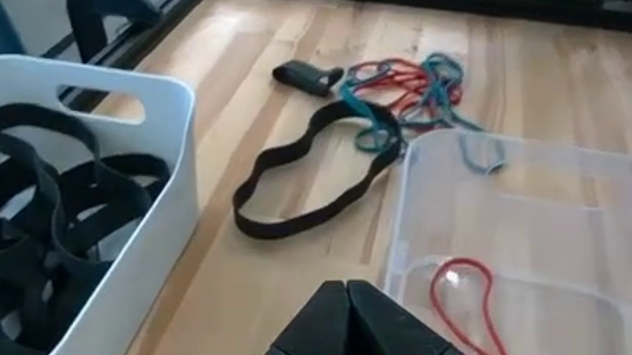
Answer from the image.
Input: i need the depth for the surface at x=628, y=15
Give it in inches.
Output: 19.9
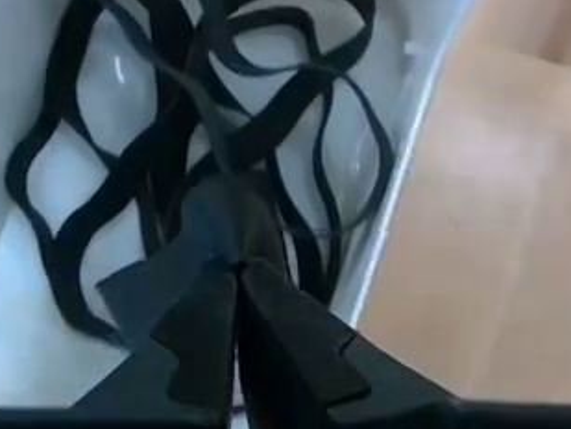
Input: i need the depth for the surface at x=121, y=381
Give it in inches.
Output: 2.4
